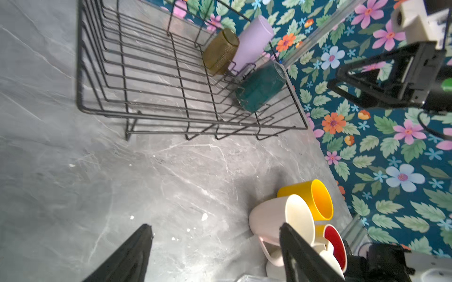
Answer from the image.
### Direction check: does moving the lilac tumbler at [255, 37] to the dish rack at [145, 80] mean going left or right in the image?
Left.

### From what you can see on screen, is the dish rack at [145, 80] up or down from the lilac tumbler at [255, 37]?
Down.

